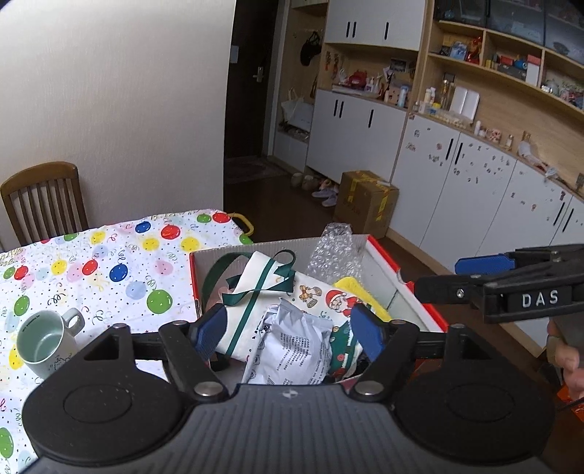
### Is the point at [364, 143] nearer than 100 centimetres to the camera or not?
No.

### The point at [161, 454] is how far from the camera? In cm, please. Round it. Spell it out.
Four centimetres.

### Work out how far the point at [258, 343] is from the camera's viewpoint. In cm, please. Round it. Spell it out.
Twenty-six centimetres.

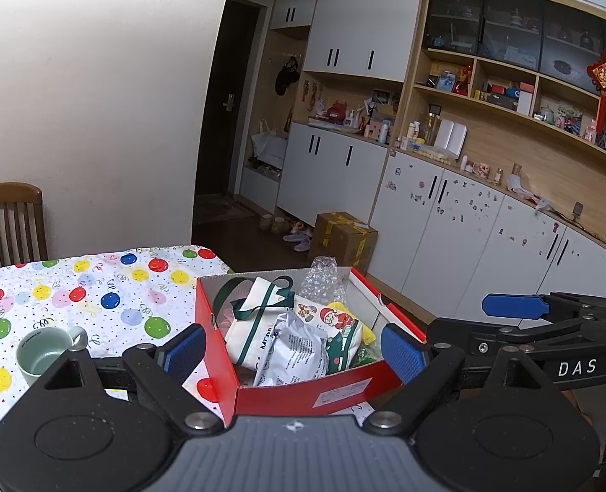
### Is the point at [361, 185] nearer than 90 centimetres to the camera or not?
No.

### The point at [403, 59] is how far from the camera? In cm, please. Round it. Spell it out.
One hundred seventy-three centimetres.

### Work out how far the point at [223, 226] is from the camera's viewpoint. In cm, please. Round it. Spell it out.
Two hundred sixty-seven centimetres.

